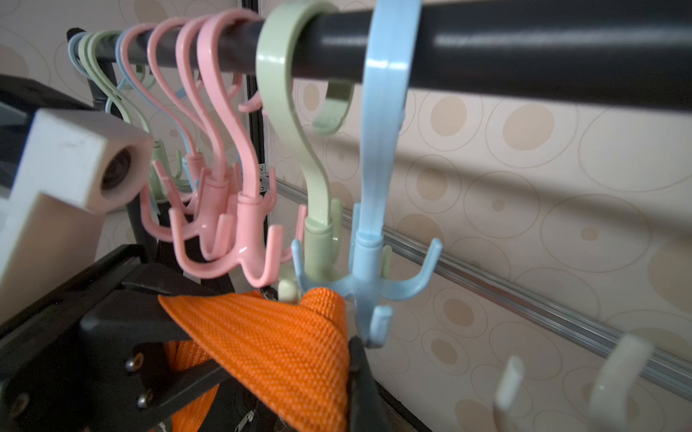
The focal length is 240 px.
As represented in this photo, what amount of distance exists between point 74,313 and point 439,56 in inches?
6.17

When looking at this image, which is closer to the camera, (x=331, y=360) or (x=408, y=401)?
(x=331, y=360)

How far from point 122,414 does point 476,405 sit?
63.2cm

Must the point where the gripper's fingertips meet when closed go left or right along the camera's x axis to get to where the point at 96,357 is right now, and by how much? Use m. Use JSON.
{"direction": "left", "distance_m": 0.100}

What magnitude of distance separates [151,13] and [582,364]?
0.978 metres

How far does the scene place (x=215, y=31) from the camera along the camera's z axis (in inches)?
3.35

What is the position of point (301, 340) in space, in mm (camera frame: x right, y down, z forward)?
(-14, 37, 77)

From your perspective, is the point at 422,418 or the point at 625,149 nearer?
the point at 625,149

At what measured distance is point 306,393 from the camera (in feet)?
0.207

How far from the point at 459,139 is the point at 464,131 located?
13 millimetres

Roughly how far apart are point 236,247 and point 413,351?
0.597m

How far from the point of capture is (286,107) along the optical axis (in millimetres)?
74

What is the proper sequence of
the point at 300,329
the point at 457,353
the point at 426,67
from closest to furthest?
1. the point at 426,67
2. the point at 300,329
3. the point at 457,353

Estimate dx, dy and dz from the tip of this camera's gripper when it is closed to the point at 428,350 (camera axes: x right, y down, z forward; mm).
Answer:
(193, 246, 466)

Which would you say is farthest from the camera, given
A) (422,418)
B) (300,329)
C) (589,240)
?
(422,418)

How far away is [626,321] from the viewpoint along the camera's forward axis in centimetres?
32.6

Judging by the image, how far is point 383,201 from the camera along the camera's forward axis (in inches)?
3.16

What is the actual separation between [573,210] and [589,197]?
0.074 feet

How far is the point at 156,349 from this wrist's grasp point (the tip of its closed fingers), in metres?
0.090

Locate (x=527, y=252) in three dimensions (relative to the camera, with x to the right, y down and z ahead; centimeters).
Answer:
(28.8, 5.7, 38.0)

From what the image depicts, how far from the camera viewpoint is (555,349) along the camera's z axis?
391 mm

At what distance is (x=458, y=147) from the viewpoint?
1.321ft

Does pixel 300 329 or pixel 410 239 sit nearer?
pixel 300 329

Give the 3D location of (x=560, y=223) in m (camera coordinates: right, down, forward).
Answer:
(0.307, 0.012, 0.344)

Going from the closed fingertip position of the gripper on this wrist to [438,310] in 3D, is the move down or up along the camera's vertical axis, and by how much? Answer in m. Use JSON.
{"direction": "down", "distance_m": 0.140}

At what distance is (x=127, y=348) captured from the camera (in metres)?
0.098

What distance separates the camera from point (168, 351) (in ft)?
0.388
